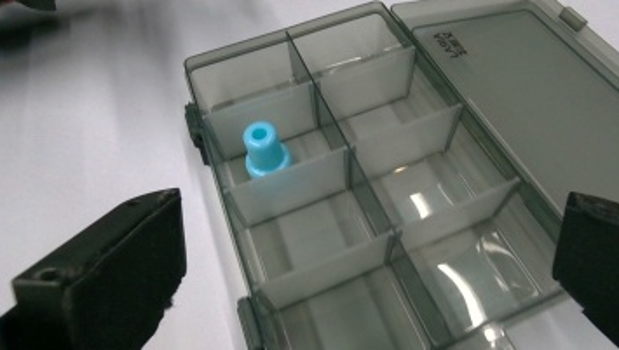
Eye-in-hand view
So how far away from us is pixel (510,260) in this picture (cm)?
I'd estimate 18.6 cm.

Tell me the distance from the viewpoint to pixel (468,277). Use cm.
18.4 cm.

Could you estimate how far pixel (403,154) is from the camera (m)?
Estimated at 0.209 m.

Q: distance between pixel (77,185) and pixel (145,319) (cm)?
Around 19.9 cm.

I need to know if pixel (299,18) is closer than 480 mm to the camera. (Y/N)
Y

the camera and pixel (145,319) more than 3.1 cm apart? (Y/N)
Y

